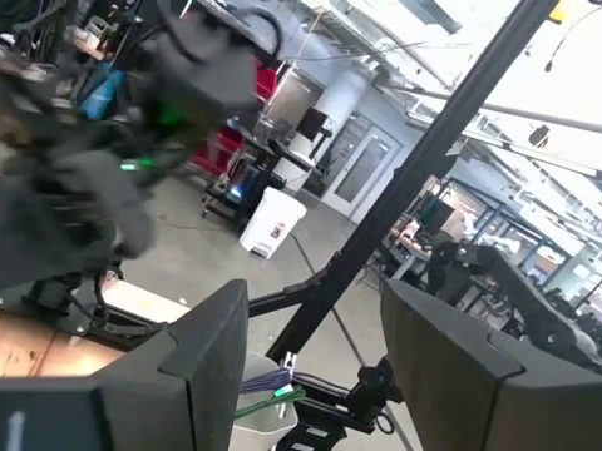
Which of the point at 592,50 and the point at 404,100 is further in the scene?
the point at 404,100

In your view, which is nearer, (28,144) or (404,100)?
(28,144)

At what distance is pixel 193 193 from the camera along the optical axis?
4.382 m

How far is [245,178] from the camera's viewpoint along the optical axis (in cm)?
418.3

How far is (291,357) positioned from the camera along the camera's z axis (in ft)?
2.225

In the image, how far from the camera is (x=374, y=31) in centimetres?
479.2

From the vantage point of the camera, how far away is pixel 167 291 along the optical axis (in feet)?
8.020

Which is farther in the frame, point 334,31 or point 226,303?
point 334,31

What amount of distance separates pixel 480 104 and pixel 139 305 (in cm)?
64.0

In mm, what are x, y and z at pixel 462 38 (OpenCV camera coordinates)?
(1550, -1811, 3992)

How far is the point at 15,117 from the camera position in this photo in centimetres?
21.1

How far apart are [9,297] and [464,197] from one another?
5.118 meters

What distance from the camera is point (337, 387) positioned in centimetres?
86.4

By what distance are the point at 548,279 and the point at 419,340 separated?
18.179ft

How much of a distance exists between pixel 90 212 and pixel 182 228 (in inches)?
130.17

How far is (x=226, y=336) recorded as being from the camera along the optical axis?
7.7cm

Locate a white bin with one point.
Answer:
[261, 424]

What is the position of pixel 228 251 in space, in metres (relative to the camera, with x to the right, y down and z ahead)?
(-0.642, 0.228, 3.560)
